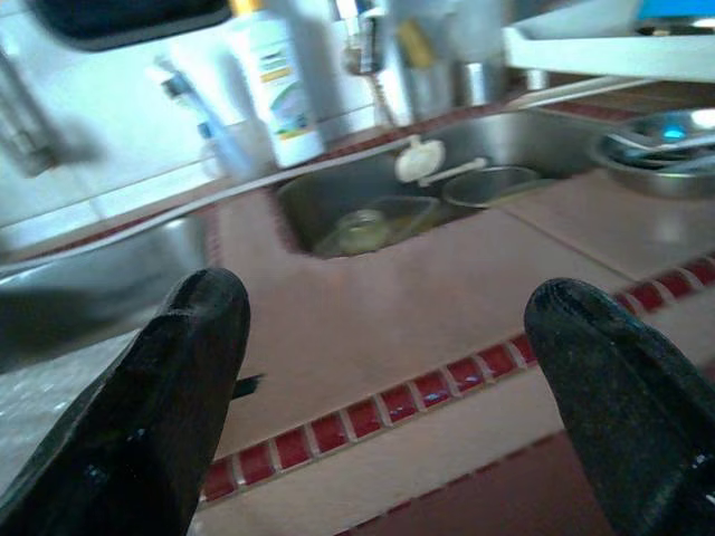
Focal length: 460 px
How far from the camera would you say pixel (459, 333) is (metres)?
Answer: 0.259 m
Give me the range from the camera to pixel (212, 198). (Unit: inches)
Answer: 23.6 in
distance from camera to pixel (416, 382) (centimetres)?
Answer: 23.6 cm
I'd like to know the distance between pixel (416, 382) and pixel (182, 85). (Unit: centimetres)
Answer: 47.5 cm
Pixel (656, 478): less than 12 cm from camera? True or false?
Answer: True
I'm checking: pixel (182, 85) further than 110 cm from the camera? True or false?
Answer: False
